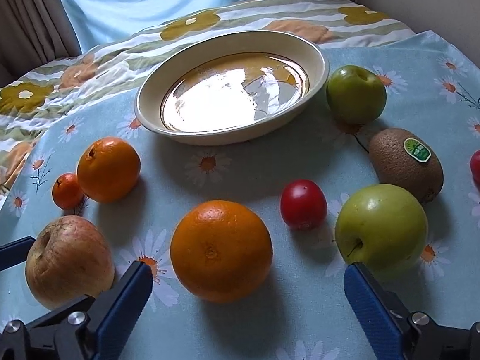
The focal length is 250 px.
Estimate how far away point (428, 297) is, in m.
0.12
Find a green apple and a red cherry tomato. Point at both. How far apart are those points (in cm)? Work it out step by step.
Green apple: pixel (381, 230), depth: about 10.8 cm
Red cherry tomato: pixel (304, 203), depth: about 15.0 cm
Difference in the image plane: about 3.1 cm
Depth difference = 15.0 - 10.8 = 4.2 cm
Distance = sqrt(difference in the image plane^2 + depth difference^2) = sqrt(3.1^2 + 4.2^2) = 5.2 cm
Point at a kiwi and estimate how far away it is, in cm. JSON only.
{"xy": [406, 164], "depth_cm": 13.8}
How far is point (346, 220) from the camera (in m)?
0.12
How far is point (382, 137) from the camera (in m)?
0.16
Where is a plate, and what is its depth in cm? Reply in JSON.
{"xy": [319, 59], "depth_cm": 21.7}
